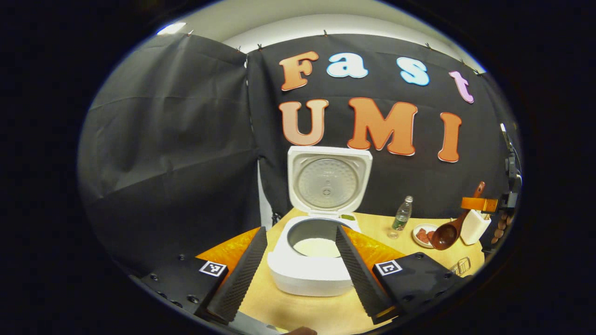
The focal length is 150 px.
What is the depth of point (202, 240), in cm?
63.1
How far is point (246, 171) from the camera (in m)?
0.989
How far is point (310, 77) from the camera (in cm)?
74.0
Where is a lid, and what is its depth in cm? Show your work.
Pixel: (328, 170)
Edges: (288, 178), (367, 183)
Apparent size = √((367 − 288)² + (183 − 178)²) = 79 px
Physical size ≈ 24.2 cm
Depth = focal length × physical size / apparent size = 150 × 24.2 / 79 = 45.9 cm
